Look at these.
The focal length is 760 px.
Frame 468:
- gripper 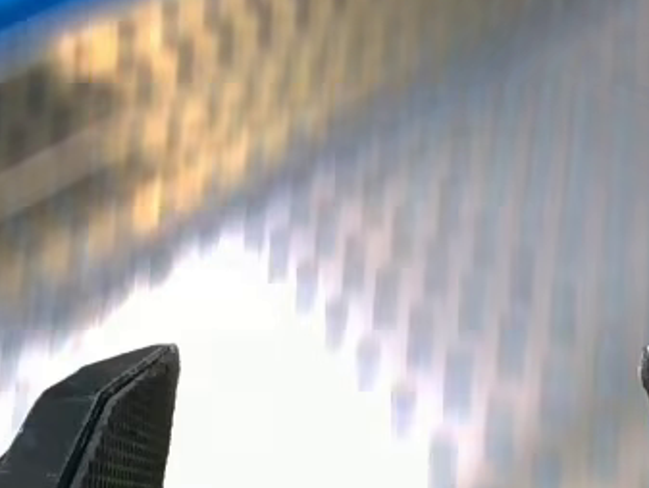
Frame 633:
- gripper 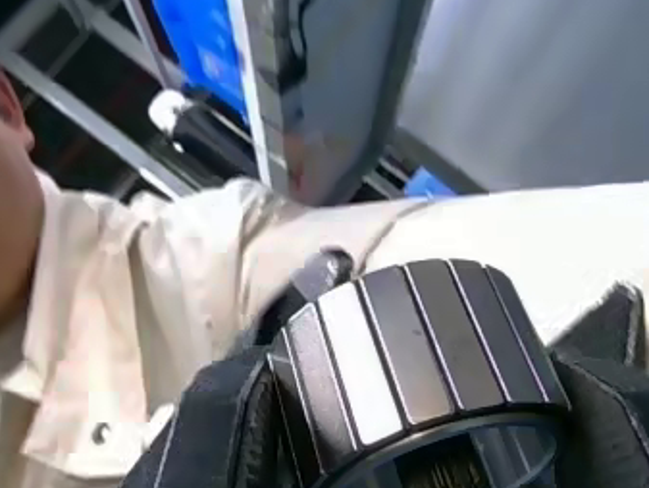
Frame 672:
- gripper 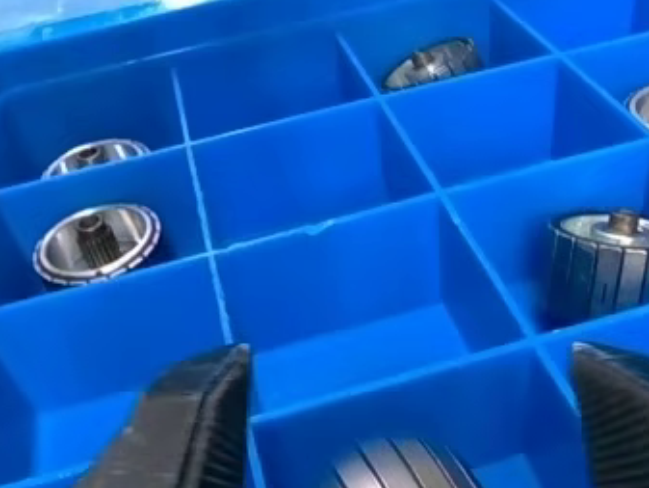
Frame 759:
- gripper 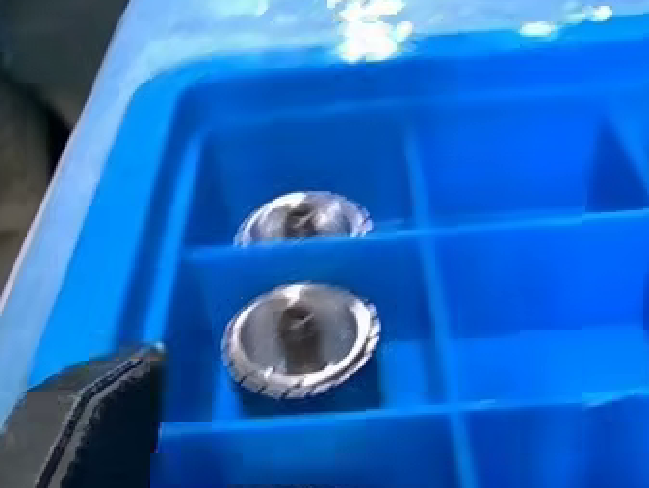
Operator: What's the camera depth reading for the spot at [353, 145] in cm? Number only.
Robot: 19.8
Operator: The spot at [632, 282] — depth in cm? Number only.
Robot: 17.3
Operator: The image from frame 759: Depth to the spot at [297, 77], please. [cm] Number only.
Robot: 19.0
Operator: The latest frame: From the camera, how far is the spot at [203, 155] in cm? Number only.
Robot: 19.3
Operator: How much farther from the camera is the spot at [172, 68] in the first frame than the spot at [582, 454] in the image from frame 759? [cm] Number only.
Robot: 10.6
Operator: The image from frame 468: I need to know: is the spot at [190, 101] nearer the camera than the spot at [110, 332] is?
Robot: no
